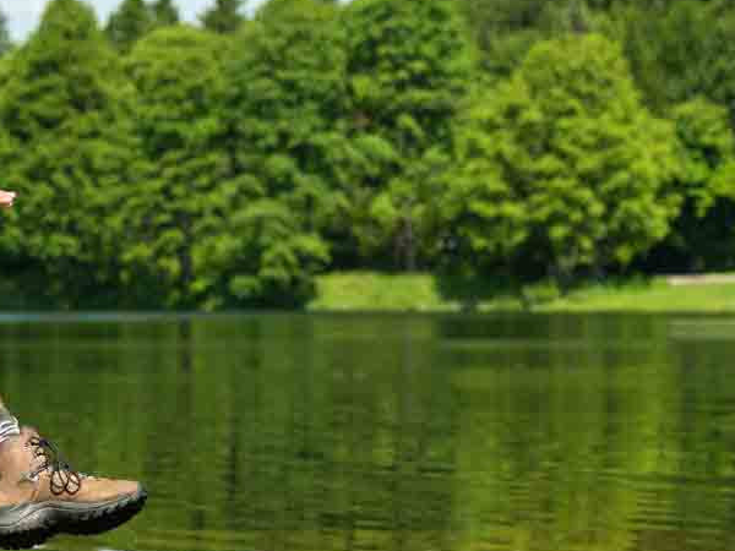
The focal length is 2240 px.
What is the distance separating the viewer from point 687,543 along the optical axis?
13.8 m

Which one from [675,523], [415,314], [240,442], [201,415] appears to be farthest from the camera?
[415,314]

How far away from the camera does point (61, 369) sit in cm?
3610

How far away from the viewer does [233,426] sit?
77.3 ft

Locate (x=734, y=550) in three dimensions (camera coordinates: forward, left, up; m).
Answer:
(13.48, -2.15, -1.62)

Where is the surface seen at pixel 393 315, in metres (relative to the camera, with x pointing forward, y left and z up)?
(75.92, -0.87, -1.34)

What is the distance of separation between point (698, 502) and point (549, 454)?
12.7 feet

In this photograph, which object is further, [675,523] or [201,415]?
[201,415]

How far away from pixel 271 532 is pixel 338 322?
53059 mm

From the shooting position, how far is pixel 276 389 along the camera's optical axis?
30.7 m

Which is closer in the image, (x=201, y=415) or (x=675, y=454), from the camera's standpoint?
(x=675, y=454)

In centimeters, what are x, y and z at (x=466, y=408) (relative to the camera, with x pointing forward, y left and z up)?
(2659, -115, -156)

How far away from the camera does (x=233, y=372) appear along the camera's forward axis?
3540cm

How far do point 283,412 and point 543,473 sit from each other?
27.1 feet

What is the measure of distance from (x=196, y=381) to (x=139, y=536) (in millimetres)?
18452

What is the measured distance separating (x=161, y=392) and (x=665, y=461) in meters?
11.5

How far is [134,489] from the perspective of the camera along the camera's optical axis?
6981mm

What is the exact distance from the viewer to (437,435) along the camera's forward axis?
22.4 m

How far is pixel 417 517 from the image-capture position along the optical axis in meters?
15.1

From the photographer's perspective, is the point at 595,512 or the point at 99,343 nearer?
the point at 595,512

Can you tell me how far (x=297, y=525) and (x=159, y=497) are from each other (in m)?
1.99

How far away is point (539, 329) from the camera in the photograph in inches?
2267

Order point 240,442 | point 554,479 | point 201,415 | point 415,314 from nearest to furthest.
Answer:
1. point 554,479
2. point 240,442
3. point 201,415
4. point 415,314
